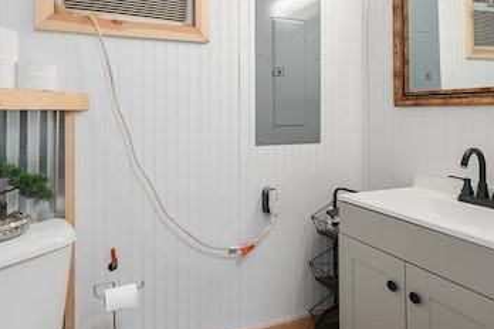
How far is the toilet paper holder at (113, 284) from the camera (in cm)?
133.9
